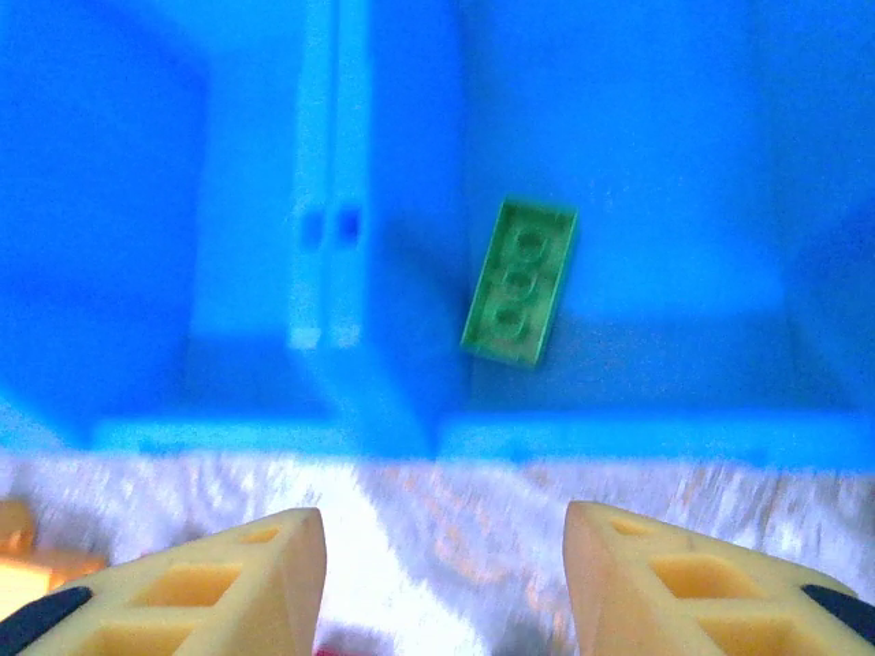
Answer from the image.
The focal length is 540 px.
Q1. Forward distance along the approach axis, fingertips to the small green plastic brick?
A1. 12.8 cm

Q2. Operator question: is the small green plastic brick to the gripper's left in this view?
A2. No

